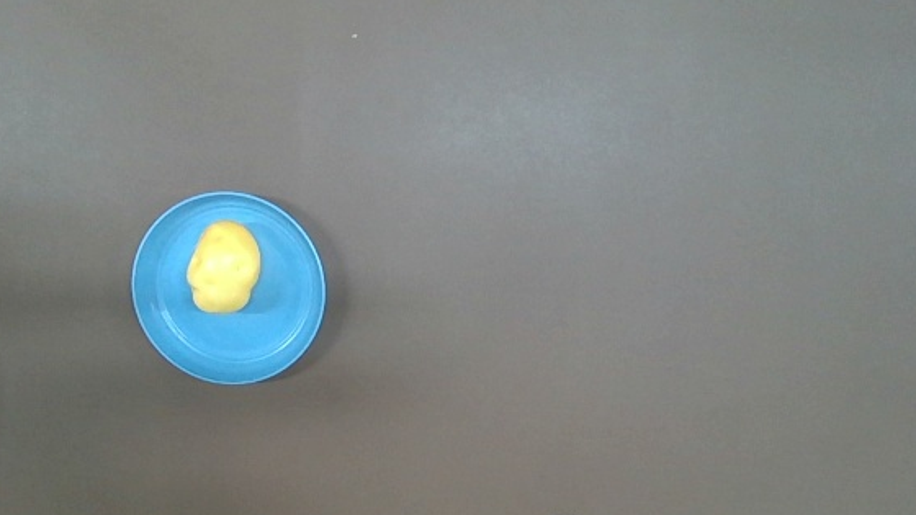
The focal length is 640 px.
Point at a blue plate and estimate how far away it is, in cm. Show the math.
Position in the image: (242, 347)
Edge pixels: (133, 287), (324, 287)
Size in the image = 324 − 133 = 191 px
Physical size ≈ 19.7 cm
Distance = focal length × physical size / size in the image = 640 × 19.7 / 191 = 66.0 cm
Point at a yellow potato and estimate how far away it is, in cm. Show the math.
Position in the image: (224, 264)
Edge pixels: (208, 310), (242, 225)
Size in the image = √((242 − 208)² + (310 − 225)²) = 92 px
Physical size ≈ 9.0 cm
Distance = focal length × physical size / size in the image = 640 × 9.0 / 92 = 62.6 cm
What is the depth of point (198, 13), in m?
0.62
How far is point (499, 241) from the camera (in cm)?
64.9
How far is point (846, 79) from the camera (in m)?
0.61
